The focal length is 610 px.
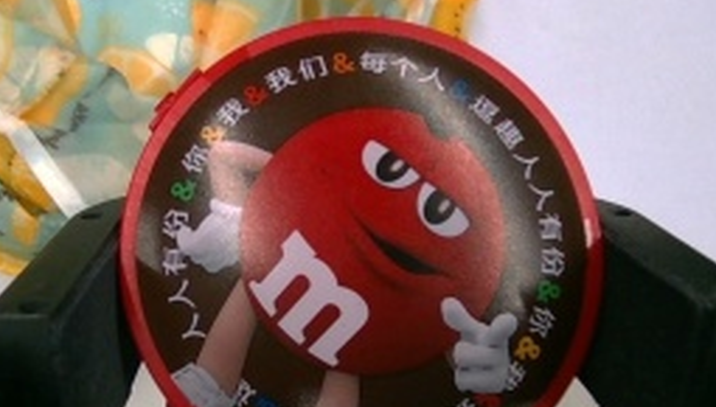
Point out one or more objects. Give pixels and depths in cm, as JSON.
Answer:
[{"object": "round red candy tin", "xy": [355, 262], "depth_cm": 8.2}]

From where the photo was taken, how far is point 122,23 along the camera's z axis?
0.240 metres

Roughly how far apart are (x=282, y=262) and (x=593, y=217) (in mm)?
42

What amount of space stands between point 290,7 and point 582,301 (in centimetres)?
18.3

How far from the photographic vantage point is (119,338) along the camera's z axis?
0.264ft

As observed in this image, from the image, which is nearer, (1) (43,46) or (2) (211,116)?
(2) (211,116)

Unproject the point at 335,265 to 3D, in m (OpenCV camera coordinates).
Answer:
(-0.003, 0.008, 0.082)

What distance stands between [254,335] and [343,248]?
1.7 centimetres

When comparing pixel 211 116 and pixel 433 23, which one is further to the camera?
pixel 433 23

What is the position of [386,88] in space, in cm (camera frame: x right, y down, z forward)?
(0.4, -1.5, 8.2)

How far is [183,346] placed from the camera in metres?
0.079

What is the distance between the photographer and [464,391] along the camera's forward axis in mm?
83

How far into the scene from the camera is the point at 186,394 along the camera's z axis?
79mm

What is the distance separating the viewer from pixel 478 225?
0.275 feet

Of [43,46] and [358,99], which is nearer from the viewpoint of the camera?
[358,99]

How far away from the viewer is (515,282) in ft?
0.277

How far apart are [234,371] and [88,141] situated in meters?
0.127

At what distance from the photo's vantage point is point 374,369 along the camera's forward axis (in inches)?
3.23
